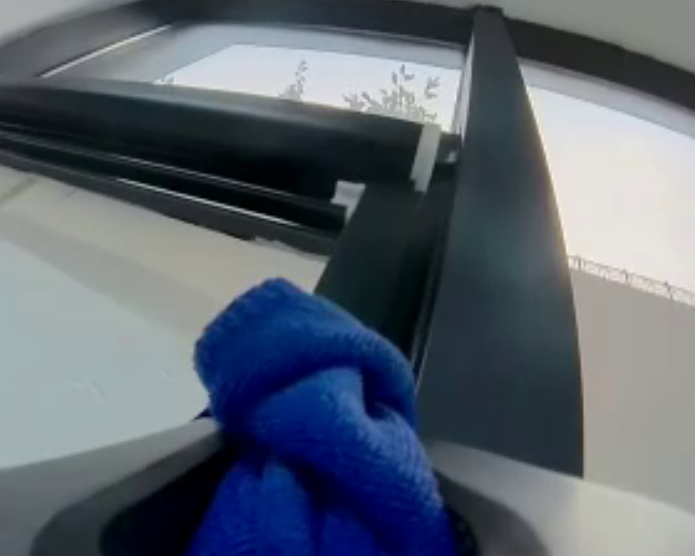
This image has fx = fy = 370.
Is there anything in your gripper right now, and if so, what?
Yes, I have a bunched-up blue cloth in my gripper.
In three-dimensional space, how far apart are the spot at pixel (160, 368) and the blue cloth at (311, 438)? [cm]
19
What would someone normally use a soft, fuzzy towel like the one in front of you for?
It is normally used for wiping, drying or cleaning surfaces.
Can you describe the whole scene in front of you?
A fuzzy blue cloth is bunched up at the bottom of the view, between the pale edges of the gripper. Behind it are dark frame pieces and a pale panel. Beyond the frame there is a bright, pale sky with the tops of some plants or trees showing.
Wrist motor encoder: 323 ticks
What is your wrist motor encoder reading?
My wrist motor encoder reads 323 ticks.
